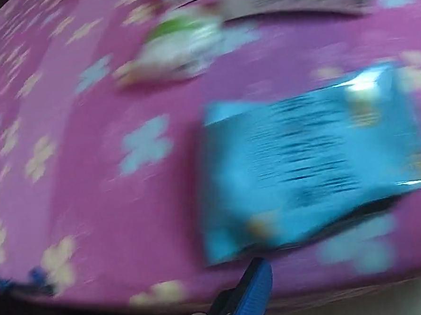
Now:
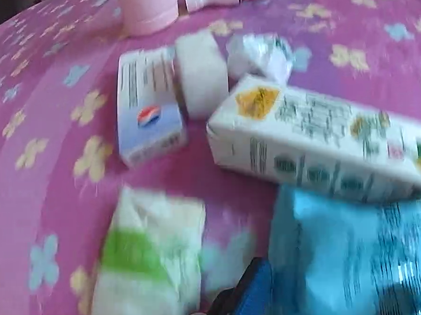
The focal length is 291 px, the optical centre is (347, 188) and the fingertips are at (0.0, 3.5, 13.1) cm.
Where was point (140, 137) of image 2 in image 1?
out of view
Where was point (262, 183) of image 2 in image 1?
[260, 14]
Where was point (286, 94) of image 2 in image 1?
out of view
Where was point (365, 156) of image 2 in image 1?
out of view
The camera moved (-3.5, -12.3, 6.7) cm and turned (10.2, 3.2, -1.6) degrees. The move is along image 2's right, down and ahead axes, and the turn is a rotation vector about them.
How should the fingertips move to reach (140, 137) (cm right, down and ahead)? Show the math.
Match in image 1: out of view, so can't triangulate
Depth ≈ 14.0 cm
Right of the camera ≈ -12.4 cm
Down from the camera ≈ -3.1 cm
From the fingertips = (right, down, depth) − fingertips = (-12.4, -3.1, 14.0) − (0.0, 3.5, 13.1) = (-12.4, -6.6, 0.9) cm
Between the fingers? no
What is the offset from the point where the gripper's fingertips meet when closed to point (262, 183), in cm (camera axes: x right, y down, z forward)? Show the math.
Match in image 1: (260, 14)
Lens distortion: too large to triangulate
Depth ≈ 16.1 cm
Right of the camera ≈ -4.9 cm
Down from the camera ≈ -0.3 cm
From the fingertips = (right, down, depth) − fingertips = (-4.9, -0.3, 16.1) − (0.0, 3.5, 13.1) = (-4.9, -3.8, 3.0) cm
Between the fingers? no
